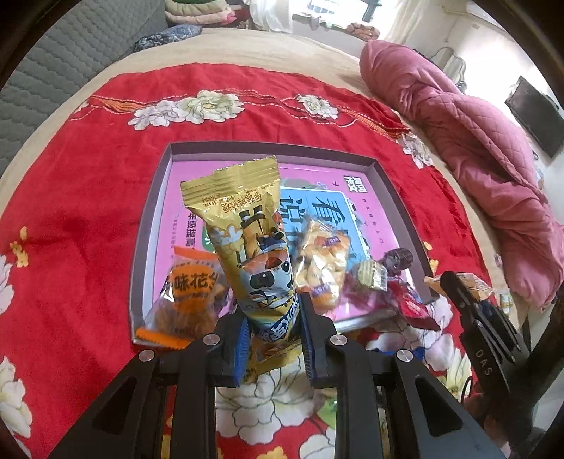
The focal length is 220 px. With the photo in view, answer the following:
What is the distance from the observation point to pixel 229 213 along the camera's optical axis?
2.99 inches

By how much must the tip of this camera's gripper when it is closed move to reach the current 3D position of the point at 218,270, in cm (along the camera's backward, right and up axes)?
(-2.4, -4.3, 1.4)

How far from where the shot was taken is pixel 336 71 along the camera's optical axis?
663 mm

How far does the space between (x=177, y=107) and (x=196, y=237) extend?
0.274 m

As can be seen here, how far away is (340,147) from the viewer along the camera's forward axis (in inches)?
13.33

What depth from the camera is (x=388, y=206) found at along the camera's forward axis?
27.8 centimetres

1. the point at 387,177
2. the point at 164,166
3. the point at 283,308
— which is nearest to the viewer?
the point at 283,308

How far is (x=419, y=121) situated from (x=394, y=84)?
16.7cm

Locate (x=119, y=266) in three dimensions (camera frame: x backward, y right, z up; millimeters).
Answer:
(-167, -151, -23)

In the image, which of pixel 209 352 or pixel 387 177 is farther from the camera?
pixel 387 177

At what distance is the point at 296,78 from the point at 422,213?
1.538 feet

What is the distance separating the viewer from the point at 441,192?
389 mm

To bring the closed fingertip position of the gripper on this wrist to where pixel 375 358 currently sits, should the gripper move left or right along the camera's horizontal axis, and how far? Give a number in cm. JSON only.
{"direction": "right", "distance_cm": 3.6}

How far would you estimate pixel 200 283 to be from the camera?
14.3 cm

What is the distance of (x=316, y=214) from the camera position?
0.250 metres

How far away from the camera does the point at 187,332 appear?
13.0 cm

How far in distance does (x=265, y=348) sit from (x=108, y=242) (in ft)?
0.624

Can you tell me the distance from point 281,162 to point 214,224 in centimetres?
23.4

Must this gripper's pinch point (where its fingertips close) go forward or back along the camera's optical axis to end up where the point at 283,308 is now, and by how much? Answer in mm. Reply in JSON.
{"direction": "back", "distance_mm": 42}

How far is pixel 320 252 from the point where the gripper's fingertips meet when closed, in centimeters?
7.4

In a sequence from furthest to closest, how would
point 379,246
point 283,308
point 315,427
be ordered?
point 379,246, point 315,427, point 283,308

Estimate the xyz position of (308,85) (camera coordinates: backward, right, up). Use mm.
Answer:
(-453, 80, 404)

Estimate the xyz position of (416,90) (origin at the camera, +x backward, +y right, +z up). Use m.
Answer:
(-0.490, 0.470, 0.513)

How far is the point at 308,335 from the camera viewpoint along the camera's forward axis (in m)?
0.083

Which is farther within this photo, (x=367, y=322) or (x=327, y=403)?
(x=367, y=322)

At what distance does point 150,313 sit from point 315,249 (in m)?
0.145
